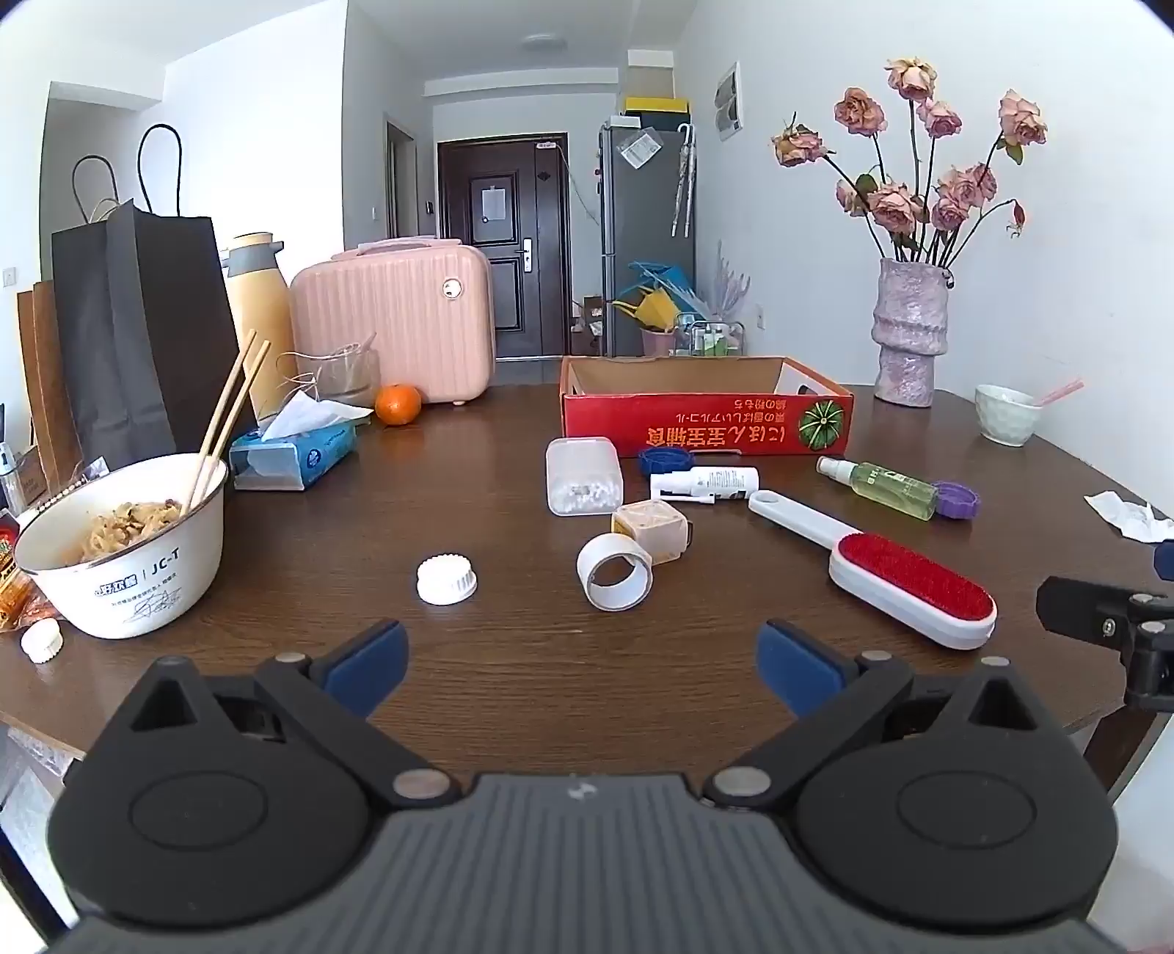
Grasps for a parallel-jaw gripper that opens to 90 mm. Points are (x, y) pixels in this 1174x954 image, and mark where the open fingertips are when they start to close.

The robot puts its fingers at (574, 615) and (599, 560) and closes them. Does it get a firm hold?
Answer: Yes

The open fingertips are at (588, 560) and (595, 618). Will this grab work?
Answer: Yes

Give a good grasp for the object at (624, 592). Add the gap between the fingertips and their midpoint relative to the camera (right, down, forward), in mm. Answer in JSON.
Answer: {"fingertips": [[564, 589], [660, 580]], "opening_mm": 64, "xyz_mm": [18, 62, 352]}

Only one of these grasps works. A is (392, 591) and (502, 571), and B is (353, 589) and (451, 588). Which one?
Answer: A

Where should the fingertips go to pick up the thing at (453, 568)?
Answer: [[406, 592], [491, 578]]

